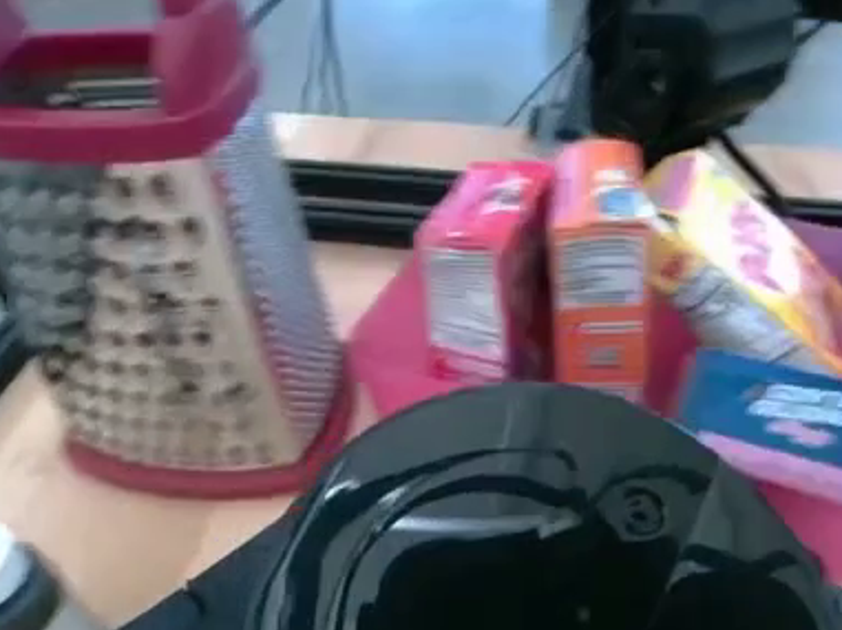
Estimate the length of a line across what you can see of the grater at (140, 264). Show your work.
Physical size ≈ 20.8 cm
Opposite edges: (71, 35), (210, 494)
Apparent size = √((210 - 71)² + (494 - 35)²) = 480 px
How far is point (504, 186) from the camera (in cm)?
31.1
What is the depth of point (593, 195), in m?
0.298
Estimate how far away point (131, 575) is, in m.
0.333
